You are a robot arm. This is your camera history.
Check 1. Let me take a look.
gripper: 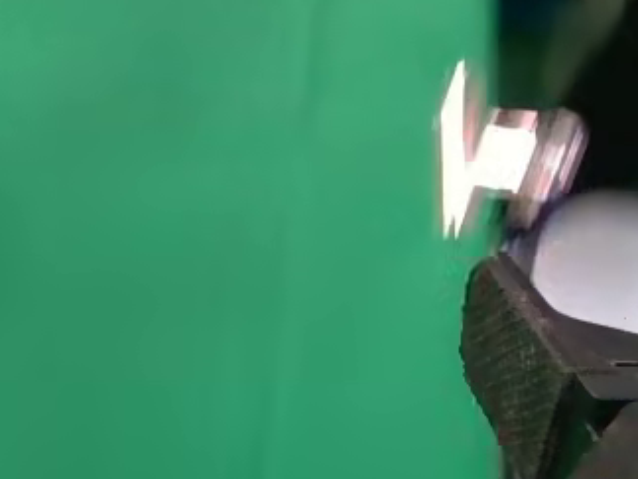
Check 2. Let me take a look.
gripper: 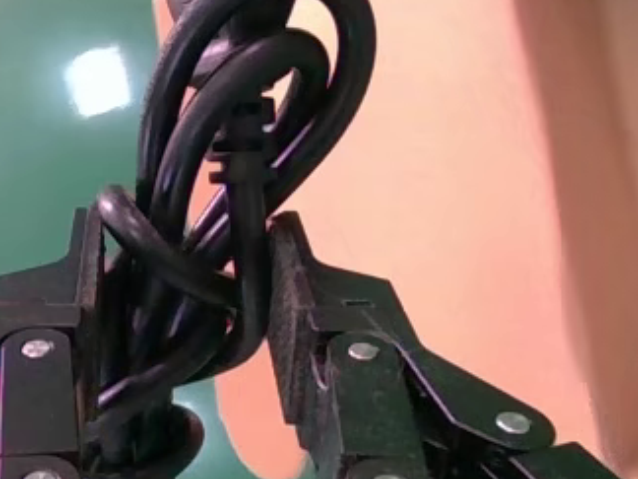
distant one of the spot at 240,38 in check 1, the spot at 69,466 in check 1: the spot at 240,38 in check 1
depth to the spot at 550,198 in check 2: 32cm
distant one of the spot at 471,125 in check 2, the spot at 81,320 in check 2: the spot at 471,125 in check 2
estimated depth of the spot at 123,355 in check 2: 16cm
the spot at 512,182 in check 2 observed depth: 34cm
